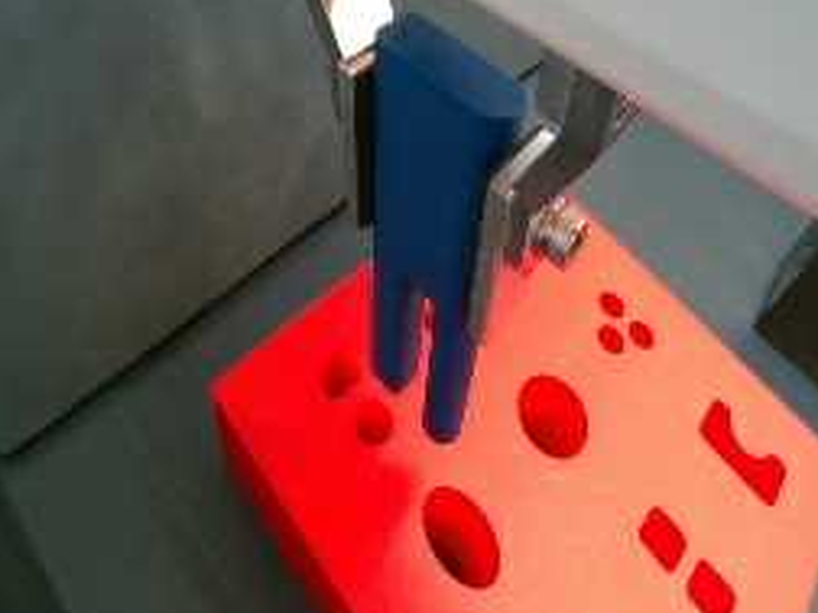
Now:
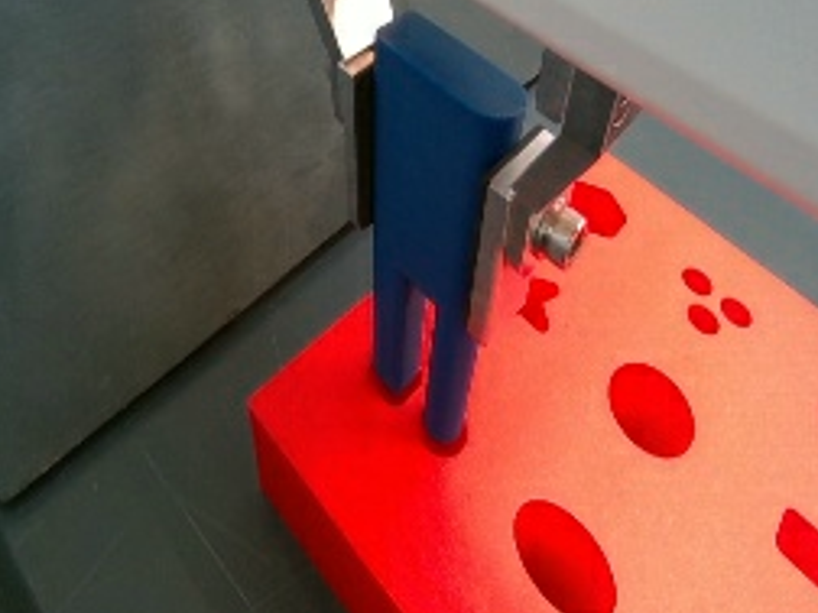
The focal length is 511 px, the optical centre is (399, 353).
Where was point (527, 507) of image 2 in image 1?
[436, 492]
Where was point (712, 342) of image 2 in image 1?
[615, 360]
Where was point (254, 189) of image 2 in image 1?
[228, 192]
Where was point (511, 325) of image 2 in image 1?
hidden
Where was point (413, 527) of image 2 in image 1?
[340, 501]
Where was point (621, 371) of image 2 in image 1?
[532, 381]
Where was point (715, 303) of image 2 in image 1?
[624, 325]
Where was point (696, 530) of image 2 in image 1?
[574, 519]
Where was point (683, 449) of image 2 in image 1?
[574, 451]
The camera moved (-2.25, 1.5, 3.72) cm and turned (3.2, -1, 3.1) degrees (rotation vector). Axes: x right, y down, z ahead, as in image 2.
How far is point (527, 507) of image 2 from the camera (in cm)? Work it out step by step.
Match in image 1: (436, 492)
Lens distortion: small, but non-square pixels can throw off triangulation
Depth by eye ~ 18.0 cm
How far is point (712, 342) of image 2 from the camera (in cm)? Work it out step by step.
Match in image 1: (615, 360)
Lens distortion: small
With the camera's turn undone = (615, 360) rotated by (-3.2, 1, -3.1) degrees = (627, 377)
Parallax in x = 627 - 712 = -85 px
Pixels from centre = 627 - 399 = 228 px
Depth = (focal length * move right - pixels from centre * move ahead) / parallax = (511 * (-2.25) - 228 * 3.72) / (-85) = (-1149.75 - 848.16) / (-85) = -1997.91 / (-85) = 23.5 cm
